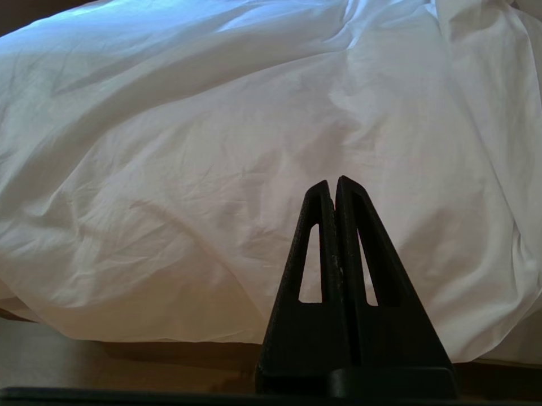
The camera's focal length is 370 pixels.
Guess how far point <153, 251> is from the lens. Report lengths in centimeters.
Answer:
Depth: 36.7cm.
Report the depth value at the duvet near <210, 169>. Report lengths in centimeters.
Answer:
38.1cm, roughly.
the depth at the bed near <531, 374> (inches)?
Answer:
Around 19.2in.
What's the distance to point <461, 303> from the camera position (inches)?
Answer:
Around 12.1in.
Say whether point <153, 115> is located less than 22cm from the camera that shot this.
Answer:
No
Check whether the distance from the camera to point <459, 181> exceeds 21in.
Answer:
No
